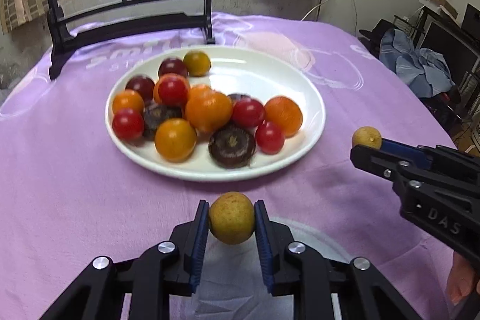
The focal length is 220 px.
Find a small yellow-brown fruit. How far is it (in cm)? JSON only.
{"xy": [231, 217], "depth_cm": 10.5}
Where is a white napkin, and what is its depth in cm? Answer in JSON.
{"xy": [233, 309], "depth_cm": 12.8}
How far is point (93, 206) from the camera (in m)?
0.169
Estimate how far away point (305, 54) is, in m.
0.370
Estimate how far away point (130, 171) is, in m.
0.196
